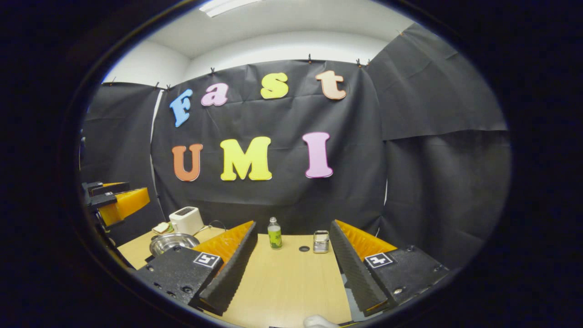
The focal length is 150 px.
### What is the depth value of the spot at <226, 149>? (in millimetres)
903

### the depth at the small metal rack seen at <321, 241>? (in millimetres)
585

### Of the spot at <199, 120> and the toaster seen at <185, 220>, which one is farther from the camera?
spot at <199, 120>

### Estimate the distance between the camera and the spot at <261, 71>. (in millimetres)
902

### Depth to the spot at <353, 217>, please. (in millimetres)
861

